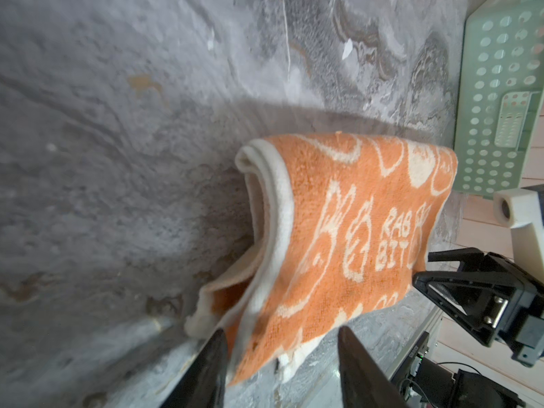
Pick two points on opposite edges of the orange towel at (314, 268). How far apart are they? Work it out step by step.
Physical size ~ 15.0 cm
Opposite edges: (281, 379), (354, 135)
Size in the image = sqrt((354 - 281)**2 + (379 - 135)**2) = 255 px
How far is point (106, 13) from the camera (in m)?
0.061
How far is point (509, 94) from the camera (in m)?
0.276
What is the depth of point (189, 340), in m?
0.098
